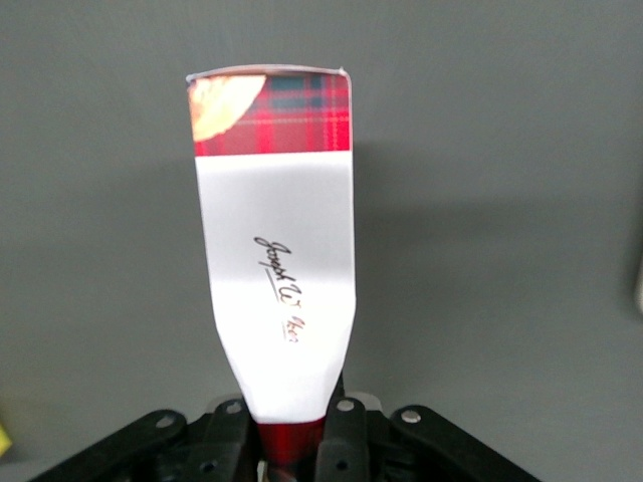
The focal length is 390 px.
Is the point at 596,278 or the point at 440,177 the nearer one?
the point at 440,177

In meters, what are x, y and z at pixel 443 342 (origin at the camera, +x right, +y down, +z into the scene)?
(0.094, 0.076, 0.307)

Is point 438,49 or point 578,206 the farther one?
point 578,206

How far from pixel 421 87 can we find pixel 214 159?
18.7 centimetres

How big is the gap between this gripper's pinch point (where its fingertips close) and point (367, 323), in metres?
0.14

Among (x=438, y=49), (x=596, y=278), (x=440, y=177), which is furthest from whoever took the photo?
(x=596, y=278)

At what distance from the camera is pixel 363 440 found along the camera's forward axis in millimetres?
96

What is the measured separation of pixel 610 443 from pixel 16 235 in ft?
1.65

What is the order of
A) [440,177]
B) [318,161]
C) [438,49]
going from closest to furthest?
[318,161], [438,49], [440,177]

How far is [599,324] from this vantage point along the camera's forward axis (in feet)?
0.99

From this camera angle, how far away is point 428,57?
23.7 centimetres

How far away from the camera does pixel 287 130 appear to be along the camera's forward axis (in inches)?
3.86

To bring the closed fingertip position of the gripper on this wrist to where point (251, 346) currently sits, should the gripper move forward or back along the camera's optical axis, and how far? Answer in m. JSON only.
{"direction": "back", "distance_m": 0.051}

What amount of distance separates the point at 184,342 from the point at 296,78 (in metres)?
0.26

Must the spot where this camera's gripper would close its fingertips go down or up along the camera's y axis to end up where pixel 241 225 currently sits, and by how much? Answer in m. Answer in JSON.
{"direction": "up", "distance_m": 0.058}

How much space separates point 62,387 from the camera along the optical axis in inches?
12.13

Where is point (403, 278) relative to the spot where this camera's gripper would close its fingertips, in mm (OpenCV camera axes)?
(70, -29, 124)

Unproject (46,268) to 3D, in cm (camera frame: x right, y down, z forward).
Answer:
(-19.8, 1.6, 27.6)

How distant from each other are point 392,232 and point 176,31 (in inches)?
7.26

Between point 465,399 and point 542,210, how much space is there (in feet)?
0.54

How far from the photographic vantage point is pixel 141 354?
0.991 feet

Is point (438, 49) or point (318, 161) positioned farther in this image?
point (438, 49)

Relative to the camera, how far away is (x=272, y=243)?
106 mm

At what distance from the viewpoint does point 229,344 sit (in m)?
0.11

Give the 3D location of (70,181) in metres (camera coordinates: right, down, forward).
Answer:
(-0.168, -0.043, 0.257)

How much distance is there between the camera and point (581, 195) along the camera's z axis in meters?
0.27

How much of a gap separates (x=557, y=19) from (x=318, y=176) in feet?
0.74
